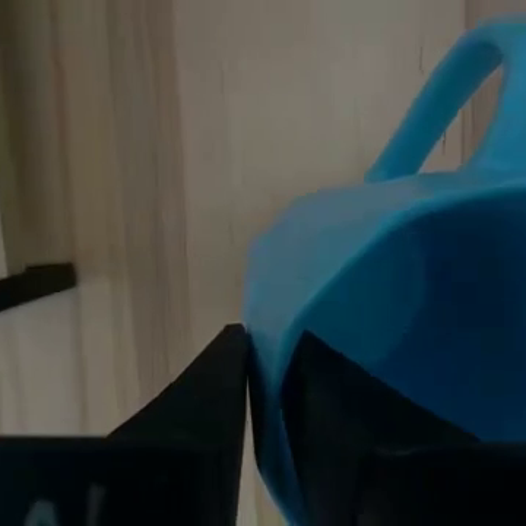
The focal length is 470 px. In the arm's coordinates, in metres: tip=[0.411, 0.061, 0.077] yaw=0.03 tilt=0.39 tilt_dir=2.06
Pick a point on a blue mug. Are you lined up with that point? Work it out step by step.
Blue mug: at (488, 278)
Going straight down, the gripper lands at: (290, 315)
Gap right in the picture ≈ 0.061 m
Gap up in the picture ≈ 0.016 m
Picture right, in the arm's axes = (cos(yaw), sin(yaw)) = (cos(0.03), sin(0.03)) = (1.000, 0.030)
Picture up, in the arm's axes = (-sin(yaw), cos(yaw)) = (-0.030, 1.000)
Move = gap right · picture right + gap up · picture up = 0.061 · (1.000, 0.030) + 0.016 · (-0.030, 1.000) = (0.061, 0.018) m
Goal = tip + move = (0.411, 0.061) + (0.061, 0.018) = (0.472, 0.079) m
Distance to move = √(0.061² + 0.018²) = 0.064 m
Lined up (within 0.02 m)? 0.064 ≥ 0.02, so no
